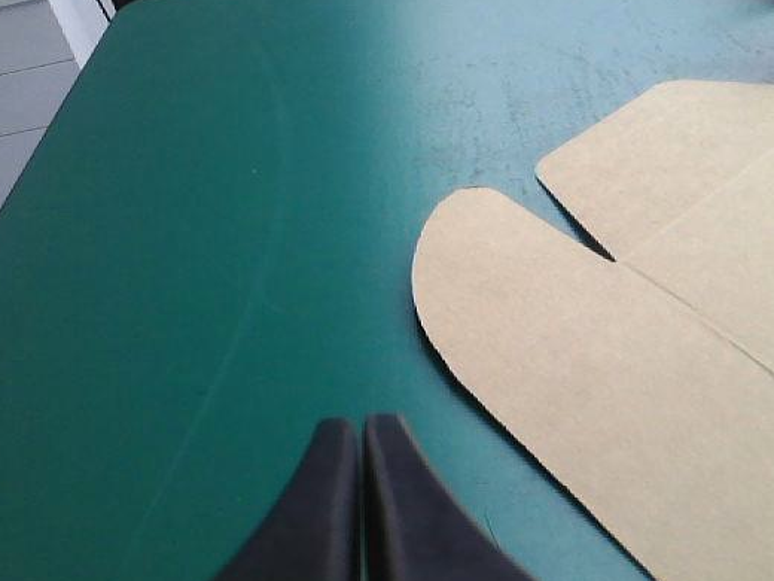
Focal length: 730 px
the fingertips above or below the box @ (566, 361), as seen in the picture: below
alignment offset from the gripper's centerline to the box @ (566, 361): right by 0.092 meters / down by 0.075 meters
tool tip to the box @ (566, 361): 0.218 meters
